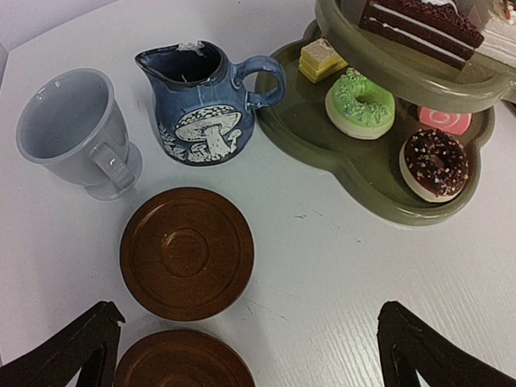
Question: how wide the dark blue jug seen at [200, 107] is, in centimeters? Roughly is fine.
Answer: about 11 cm

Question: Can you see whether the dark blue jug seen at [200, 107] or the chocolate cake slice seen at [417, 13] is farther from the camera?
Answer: the dark blue jug

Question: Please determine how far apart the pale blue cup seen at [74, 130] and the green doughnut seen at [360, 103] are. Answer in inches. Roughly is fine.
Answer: about 10 in

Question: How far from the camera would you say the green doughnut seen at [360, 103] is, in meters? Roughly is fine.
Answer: about 0.26 m

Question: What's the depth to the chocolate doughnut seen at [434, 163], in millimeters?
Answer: about 230 mm

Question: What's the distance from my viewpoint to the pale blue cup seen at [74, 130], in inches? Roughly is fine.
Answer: about 9 in

